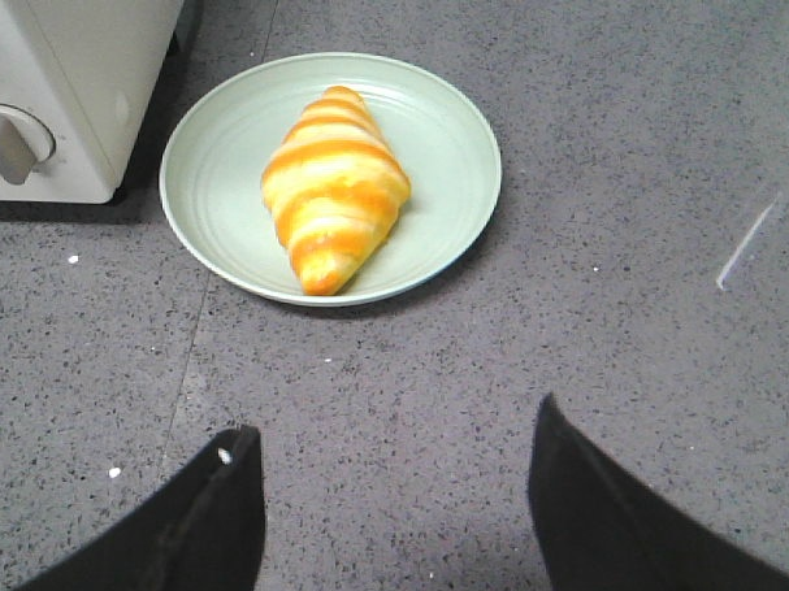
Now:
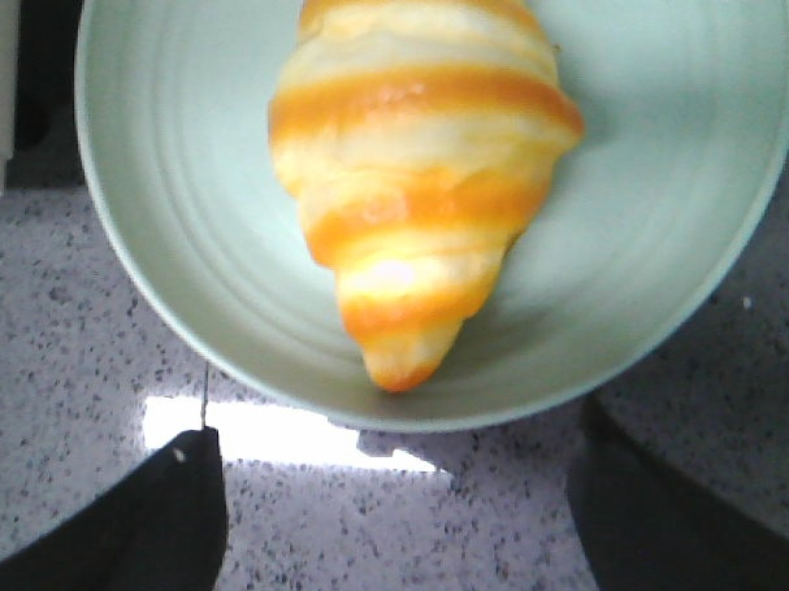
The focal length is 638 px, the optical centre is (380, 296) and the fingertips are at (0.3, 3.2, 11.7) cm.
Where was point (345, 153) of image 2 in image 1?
[302, 172]
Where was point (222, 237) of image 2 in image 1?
[223, 245]
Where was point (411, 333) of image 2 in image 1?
[327, 252]
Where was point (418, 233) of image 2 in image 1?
[334, 204]
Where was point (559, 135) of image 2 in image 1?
[399, 178]
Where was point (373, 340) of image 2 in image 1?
[307, 258]
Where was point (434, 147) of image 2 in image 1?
[343, 167]
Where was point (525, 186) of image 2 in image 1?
[384, 198]
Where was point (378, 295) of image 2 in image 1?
[313, 234]
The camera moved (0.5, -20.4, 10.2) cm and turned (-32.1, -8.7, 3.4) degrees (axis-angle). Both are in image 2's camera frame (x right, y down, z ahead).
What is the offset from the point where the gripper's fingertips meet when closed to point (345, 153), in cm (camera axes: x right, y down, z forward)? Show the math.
Same point in image 1: (302, 172)
Lens distortion: small
Without the rotation = (302, 172) rotated by (32.1, 8.7, -3.4) degrees = (370, -293)
Parallax in y = -293 - 153 = -446 px
Pixels from centre = -293 - 296 = -589 px
Depth = (focal length * move down - pixels from centre * move ahead) / parallax = (638 * (-20.4) - (-589) * 10.2) / (-446) = (-13015.2 - (-6007.8)) / (-446) = -7007.4 / (-446) = 15.7 cm
Right of the camera = (x - centre x) * depth / focal length = (345 - 380) * 15.7 / 638 = -0.9 cm
Down from the camera = (y - centre y) * depth / focal length = (153 - 296) * 15.7 / 638 = -3.5 cm
Offset = (right, down, depth) - fingertips = (-0.9, -3.5, 15.7) - (0.3, 3.2, 11.7) = (-1.2, -6.7, 4.0) cm
Between the fingers? no
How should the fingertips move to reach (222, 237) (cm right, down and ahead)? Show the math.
Same point in image 1: (223, 245)
Lens distortion: small
Without the rotation = (223, 245) rotated by (32.1, 8.7, -3.4) degrees = (285, -161)
Parallax in y = -161 - 237 = -398 px
Pixels from centre = -161 - 296 = -457 px
Depth = (focal length * move down - pixels from centre * move ahead) / parallax = (638 * (-20.4) - (-457) * 10.2) / (-398) = (-13015.2 - (-4661.4)) / (-398) = -8353.8 / (-398) = 21.0 cm
Right of the camera = (x - centre x) * depth / focal length = (222 - 380) * 21.0 / 638 = -5.2 cm
Down from the camera = (y - centre y) * depth / focal length = (237 - 296) * 21.0 / 638 = -1.9 cm
Offset = (right, down, depth) - fingertips = (-5.2, -1.9, 21.0) - (0.3, 3.2, 11.7) = (-5.5, -5.1, 9.3) cm
Between the fingers? no
